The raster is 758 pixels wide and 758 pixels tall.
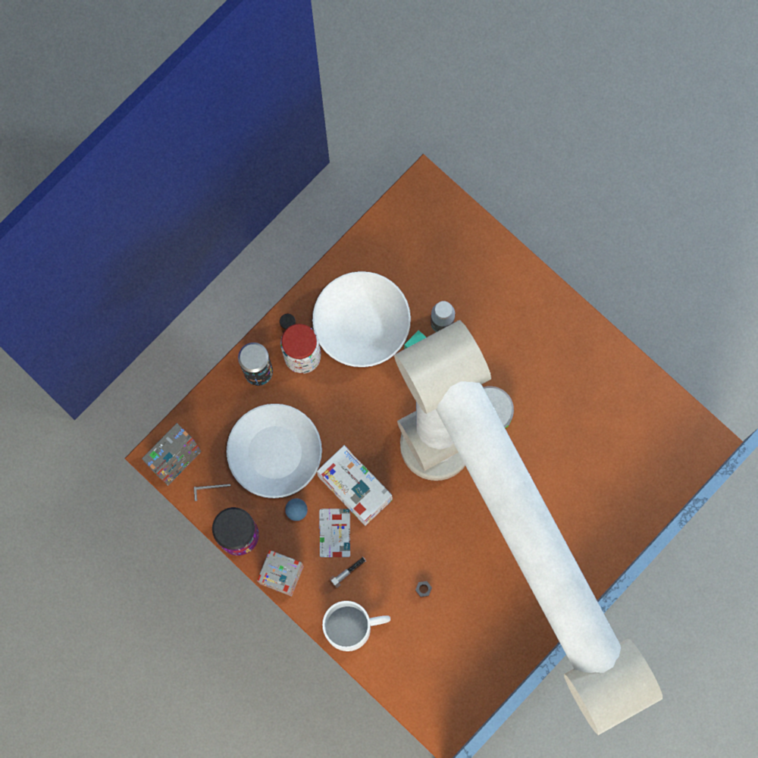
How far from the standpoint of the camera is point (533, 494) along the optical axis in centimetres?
264.3

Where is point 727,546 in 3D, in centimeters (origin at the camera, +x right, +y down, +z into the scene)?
(75.0, 36.0, 397.6)

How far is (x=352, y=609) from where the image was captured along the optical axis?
10.724 ft

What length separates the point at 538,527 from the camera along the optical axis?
263.1 centimetres

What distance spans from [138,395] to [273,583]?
966 millimetres

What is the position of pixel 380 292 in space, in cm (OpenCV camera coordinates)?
(0.2, -15.7, 336.5)

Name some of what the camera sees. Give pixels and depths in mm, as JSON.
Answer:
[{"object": "mug", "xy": [349, 625], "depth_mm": 3263}, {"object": "bolt", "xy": [346, 573], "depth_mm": 3270}]

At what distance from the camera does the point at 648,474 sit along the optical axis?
3.314 meters

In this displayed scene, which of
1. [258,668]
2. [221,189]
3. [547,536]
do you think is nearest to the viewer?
[547,536]

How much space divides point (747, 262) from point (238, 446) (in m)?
1.377

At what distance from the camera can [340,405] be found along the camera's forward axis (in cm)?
334.3

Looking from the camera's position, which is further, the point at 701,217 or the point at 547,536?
the point at 701,217

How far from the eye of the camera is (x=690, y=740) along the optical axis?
3898 millimetres

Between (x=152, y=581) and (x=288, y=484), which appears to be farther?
(x=152, y=581)

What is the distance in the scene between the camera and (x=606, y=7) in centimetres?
421.4

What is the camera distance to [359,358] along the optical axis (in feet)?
10.955

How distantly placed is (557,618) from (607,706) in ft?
0.467

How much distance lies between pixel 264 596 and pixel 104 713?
1.373 feet
